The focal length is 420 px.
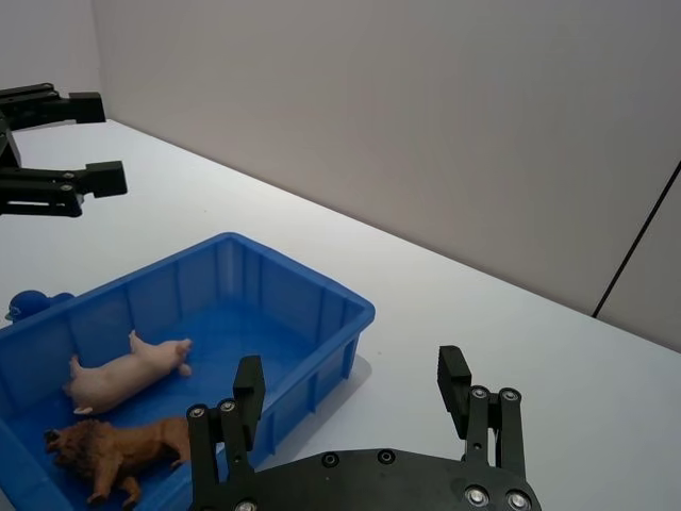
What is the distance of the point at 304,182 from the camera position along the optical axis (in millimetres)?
667

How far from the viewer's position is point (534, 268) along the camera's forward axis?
51.4cm

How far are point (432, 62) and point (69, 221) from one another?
1.625ft

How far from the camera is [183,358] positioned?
0.347 meters

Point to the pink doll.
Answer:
[121,375]

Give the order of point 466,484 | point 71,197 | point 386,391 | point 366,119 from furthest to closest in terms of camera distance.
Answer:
point 366,119, point 386,391, point 71,197, point 466,484

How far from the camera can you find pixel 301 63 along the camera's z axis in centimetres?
58.5

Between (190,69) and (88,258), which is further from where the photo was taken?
(190,69)

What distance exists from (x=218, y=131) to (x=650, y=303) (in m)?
0.673

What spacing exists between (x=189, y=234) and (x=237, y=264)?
0.519 feet

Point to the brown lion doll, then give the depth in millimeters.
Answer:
(117, 448), 252 millimeters

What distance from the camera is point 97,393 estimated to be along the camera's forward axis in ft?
0.966

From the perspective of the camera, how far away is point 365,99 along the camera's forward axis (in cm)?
55.4

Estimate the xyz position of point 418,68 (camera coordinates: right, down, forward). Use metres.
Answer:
(0.096, -0.225, 0.500)

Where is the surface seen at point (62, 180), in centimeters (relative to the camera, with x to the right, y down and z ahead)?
(-14.6, -4.0, 21.9)

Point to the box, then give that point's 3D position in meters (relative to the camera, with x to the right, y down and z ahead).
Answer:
[309,285], at (-0.026, 0.027, 0.375)

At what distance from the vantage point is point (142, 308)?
356mm

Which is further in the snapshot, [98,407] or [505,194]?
[505,194]

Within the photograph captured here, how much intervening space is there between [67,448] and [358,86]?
493 millimetres

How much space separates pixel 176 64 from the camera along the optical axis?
0.725m
